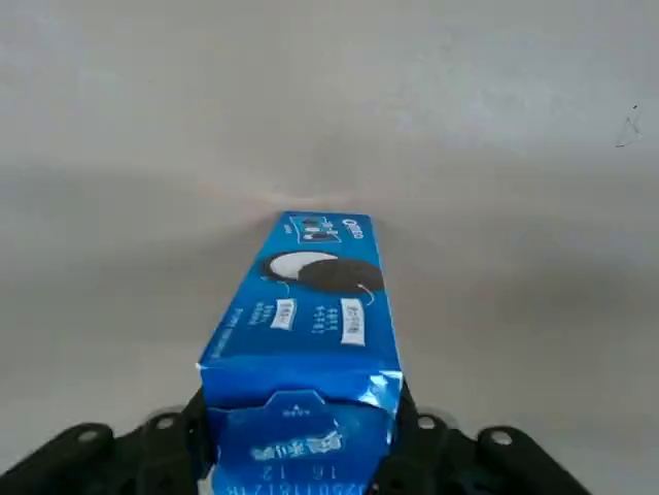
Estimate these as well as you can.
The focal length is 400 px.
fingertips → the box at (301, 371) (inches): 2.1
